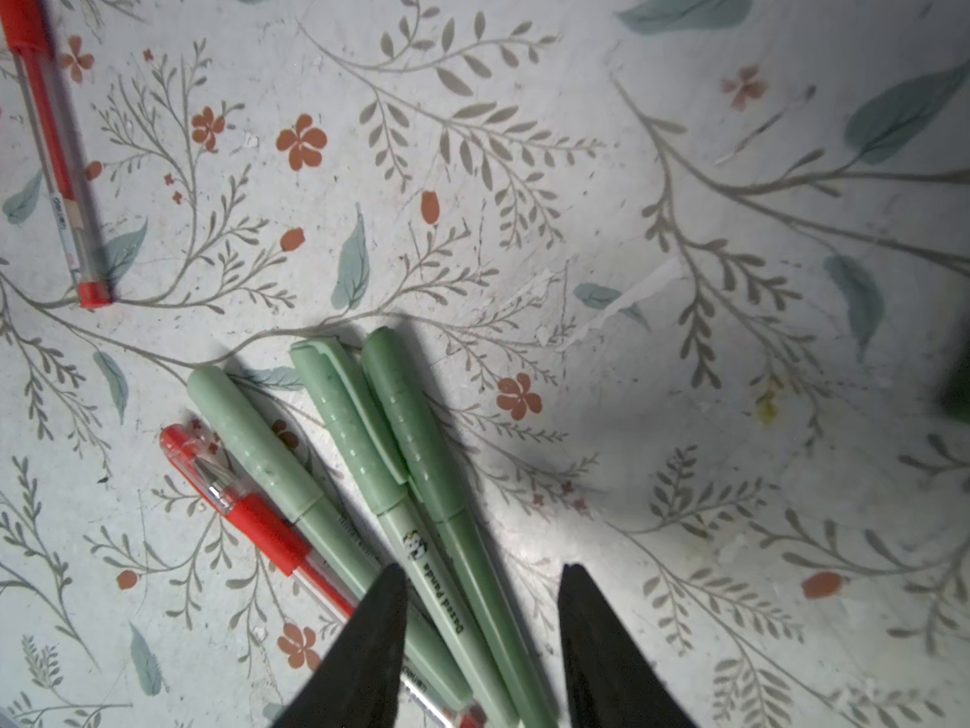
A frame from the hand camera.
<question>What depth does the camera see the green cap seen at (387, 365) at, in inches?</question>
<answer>roughly 4.9 inches</answer>
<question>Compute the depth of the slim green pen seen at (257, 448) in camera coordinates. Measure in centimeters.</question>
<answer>roughly 13.5 centimeters</answer>
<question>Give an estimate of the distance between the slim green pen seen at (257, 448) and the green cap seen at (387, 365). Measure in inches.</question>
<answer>roughly 2.1 inches</answer>
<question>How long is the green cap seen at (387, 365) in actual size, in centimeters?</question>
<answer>roughly 5.7 centimeters</answer>
